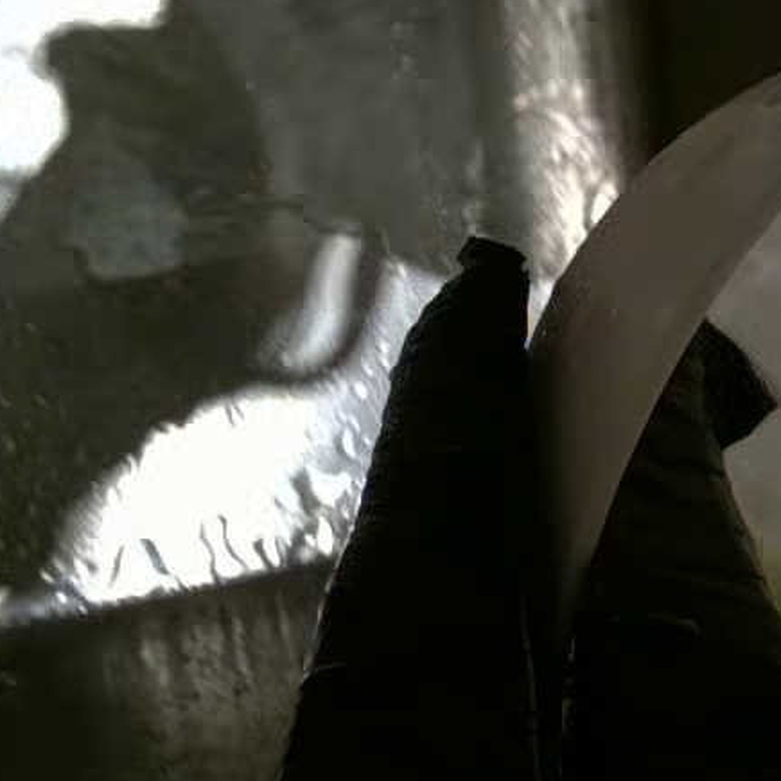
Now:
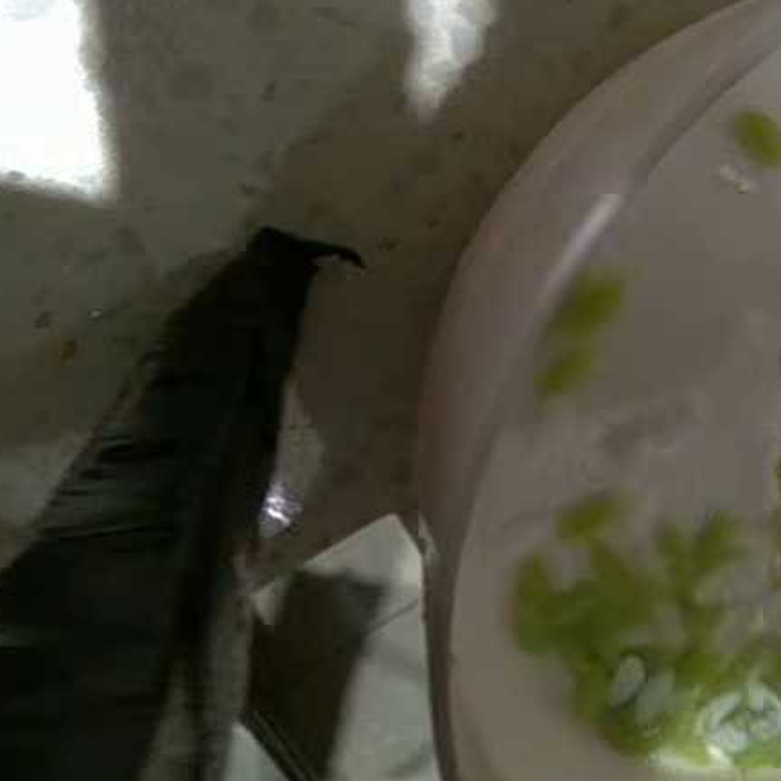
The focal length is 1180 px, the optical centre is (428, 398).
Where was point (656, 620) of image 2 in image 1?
out of view
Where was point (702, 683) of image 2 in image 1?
out of view
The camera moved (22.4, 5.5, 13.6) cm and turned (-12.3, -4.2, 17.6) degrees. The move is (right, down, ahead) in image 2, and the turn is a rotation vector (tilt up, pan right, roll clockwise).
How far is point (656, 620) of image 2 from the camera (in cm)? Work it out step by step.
Match in image 1: out of view, so can't triangulate
Depth ≈ 16.1 cm
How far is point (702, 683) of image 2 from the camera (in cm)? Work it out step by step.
Match in image 1: out of view, so can't triangulate
Depth ≈ 16.4 cm
